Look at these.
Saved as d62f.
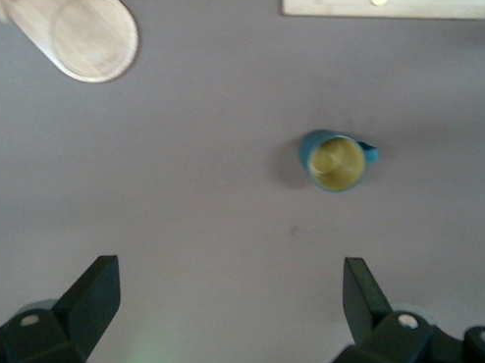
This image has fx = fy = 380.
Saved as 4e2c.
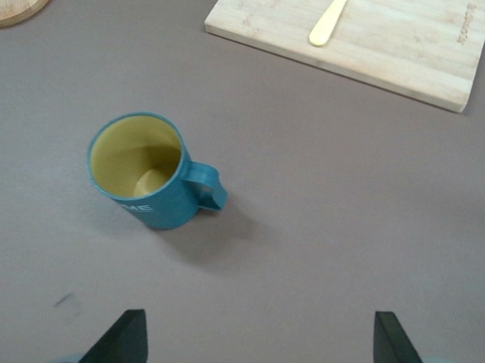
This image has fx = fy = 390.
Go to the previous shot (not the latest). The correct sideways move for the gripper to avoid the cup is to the left.
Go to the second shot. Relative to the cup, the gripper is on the right.
